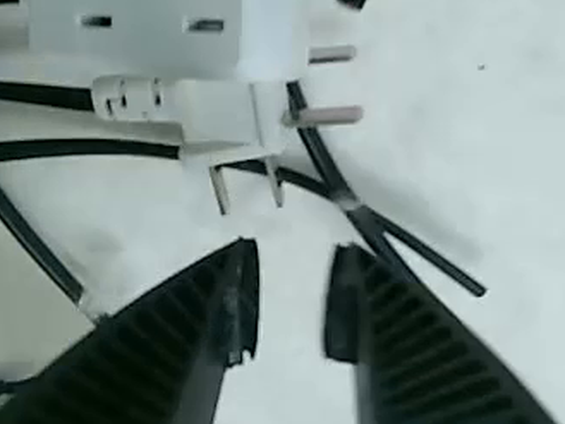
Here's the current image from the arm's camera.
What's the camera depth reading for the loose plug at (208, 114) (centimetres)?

about 15.4cm

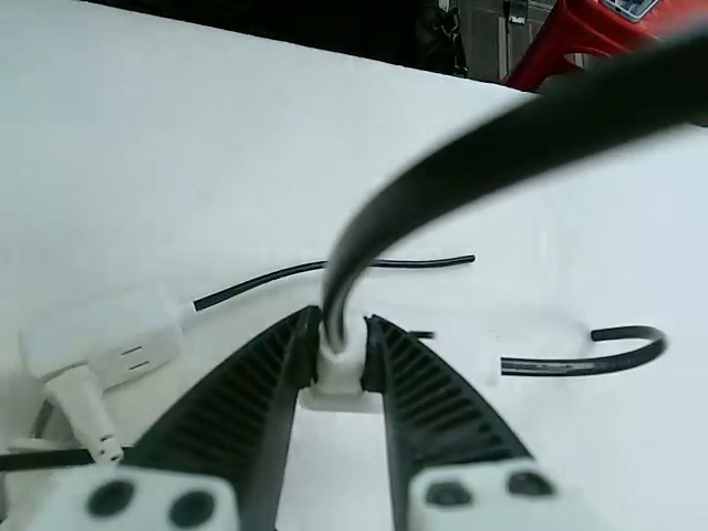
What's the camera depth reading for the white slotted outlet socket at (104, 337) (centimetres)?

about 18.4cm

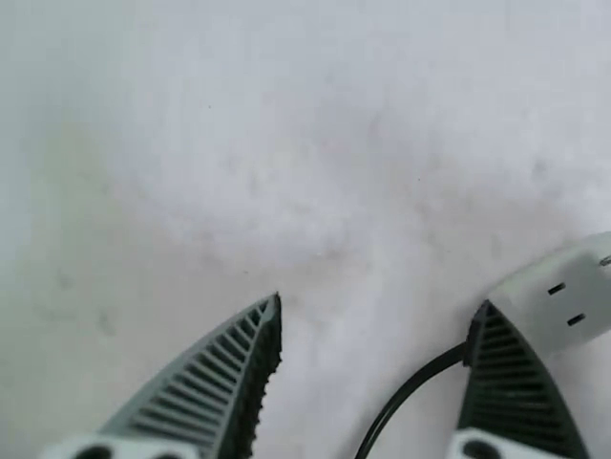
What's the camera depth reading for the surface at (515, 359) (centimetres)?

about 9.8cm

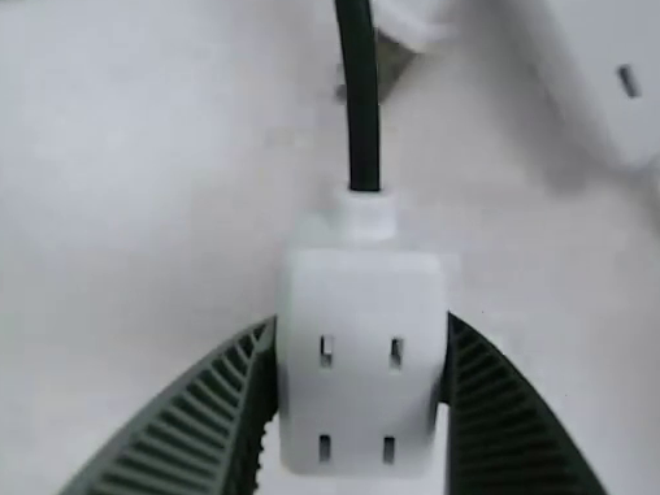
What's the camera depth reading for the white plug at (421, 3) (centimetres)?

about 9.7cm

